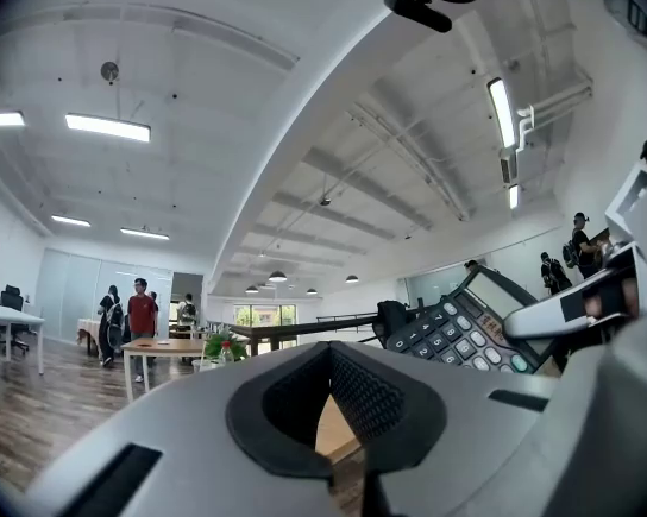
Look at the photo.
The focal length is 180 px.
quick q: the calculator at (460, 329) under 0.07 m from the cam? True or false? False.
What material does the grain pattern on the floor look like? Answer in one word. Wood
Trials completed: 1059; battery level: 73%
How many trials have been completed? 1059 trials have been completed.
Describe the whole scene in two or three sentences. This is a wide, curved view of a bright indoor room with white walls, a white ceiling with exposed beams and several lit lamps. A grey gripper with black fingers fills the foreground, with a dark calculator just beyond it. Several people are standing around the room, and there are tables on the left.
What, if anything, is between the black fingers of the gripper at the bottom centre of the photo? Nothing appears to be held between the black fingers, as there is an open gap between them.
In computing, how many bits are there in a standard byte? A standard byte has eight bits.
